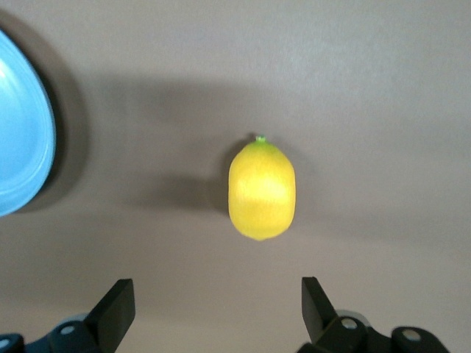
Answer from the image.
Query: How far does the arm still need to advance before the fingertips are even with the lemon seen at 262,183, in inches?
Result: 2.3
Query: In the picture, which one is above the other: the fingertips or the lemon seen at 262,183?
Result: the lemon seen at 262,183
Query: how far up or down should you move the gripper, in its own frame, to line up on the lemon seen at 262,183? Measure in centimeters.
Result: up by 4.9
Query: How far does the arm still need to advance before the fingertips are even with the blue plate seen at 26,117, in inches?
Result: 4.3
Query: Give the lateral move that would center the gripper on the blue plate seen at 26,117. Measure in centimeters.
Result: left by 18.0
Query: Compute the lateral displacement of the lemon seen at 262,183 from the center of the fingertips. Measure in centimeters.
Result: right by 3.1
